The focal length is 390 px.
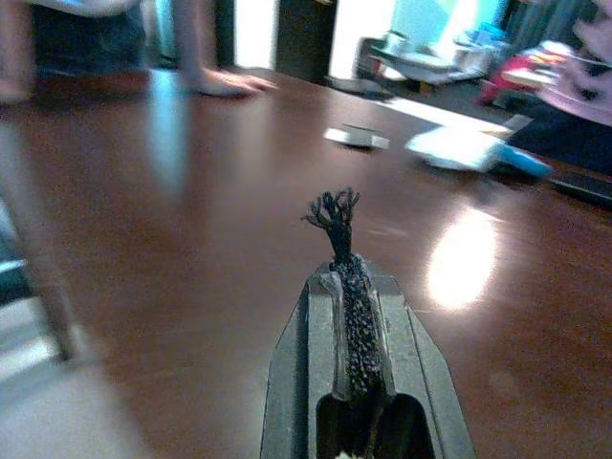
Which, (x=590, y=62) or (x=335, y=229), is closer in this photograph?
(x=335, y=229)

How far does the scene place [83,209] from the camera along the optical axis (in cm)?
33.7

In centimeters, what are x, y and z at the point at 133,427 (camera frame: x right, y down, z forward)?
(-7.9, 9.3, 17.3)

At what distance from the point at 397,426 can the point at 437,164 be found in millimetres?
494

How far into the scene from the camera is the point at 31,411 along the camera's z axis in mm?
175

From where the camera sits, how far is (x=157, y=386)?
0.193 meters

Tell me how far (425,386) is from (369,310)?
0.76 inches

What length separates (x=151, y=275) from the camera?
10.60 inches

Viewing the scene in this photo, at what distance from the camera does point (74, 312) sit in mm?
231

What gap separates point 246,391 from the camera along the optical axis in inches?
7.75

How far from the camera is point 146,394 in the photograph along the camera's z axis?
0.189m

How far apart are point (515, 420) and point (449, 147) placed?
1.277ft

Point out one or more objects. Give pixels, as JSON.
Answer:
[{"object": "frayed black cord", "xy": [333, 214]}]

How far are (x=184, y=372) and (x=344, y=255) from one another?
0.477 feet

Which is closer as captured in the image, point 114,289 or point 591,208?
point 114,289

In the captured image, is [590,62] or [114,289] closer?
[114,289]

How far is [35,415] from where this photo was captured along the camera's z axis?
0.174 metres

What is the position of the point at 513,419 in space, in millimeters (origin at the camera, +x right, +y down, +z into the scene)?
(108, 102, 199)
